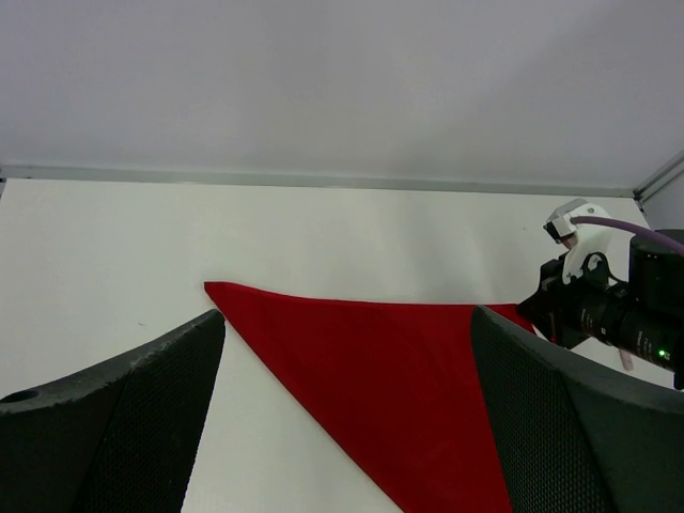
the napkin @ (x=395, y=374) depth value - 0.559 m.
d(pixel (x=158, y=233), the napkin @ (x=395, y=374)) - 0.384 m.
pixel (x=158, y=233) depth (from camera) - 0.593 m.
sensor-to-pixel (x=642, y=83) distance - 0.638 m.
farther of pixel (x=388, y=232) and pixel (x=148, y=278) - Pixel (x=388, y=232).
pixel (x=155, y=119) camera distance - 0.571 m.
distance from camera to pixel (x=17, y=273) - 0.527 m.
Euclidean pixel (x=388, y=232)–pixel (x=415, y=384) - 0.241 m.
